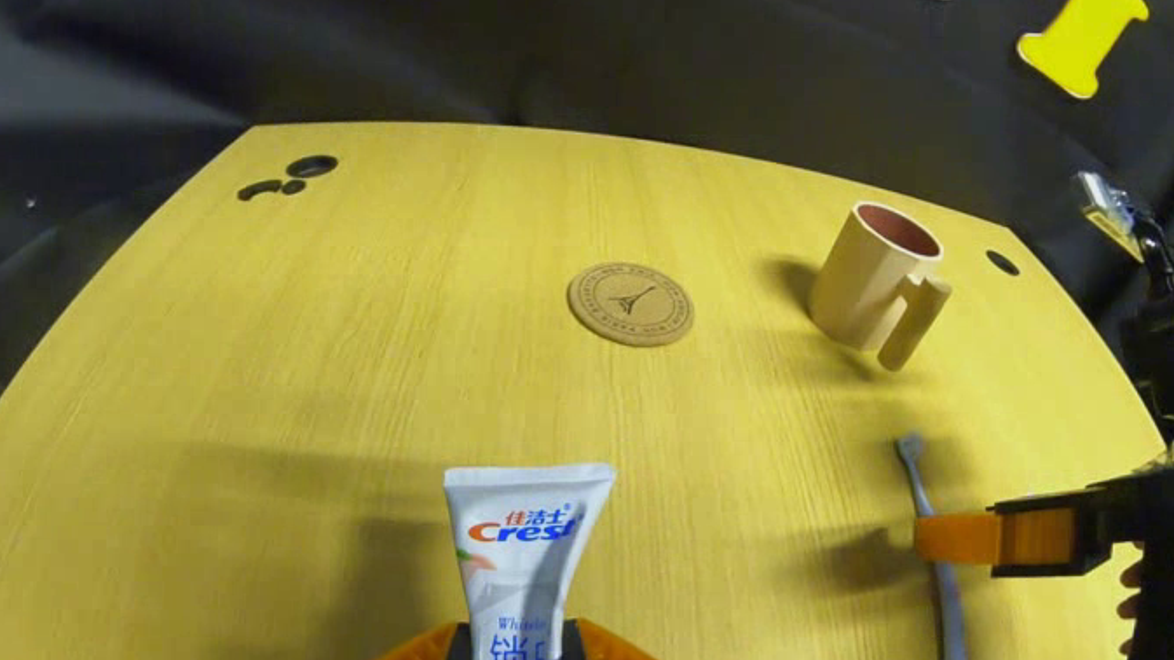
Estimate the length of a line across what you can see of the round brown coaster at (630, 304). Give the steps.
Physical span ≈ 9.3 cm
Edge pixels: (567, 294), (693, 315)
Span in pixels = √((693 - 567)² + (315 - 294)²) = 128 px
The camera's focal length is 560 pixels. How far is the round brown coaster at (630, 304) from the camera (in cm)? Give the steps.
Distance from the camera = focal length · physical span / span in pixels = 560 · 9.3 / 128 = 40.7 cm
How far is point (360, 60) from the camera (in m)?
0.497
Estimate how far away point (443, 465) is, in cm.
28.1
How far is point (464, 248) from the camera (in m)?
0.419
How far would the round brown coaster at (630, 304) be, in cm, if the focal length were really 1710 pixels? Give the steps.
Distance from the camera = focal length · physical span / span in pixels = 1710 · 9.3 / 128 = 124.2 cm
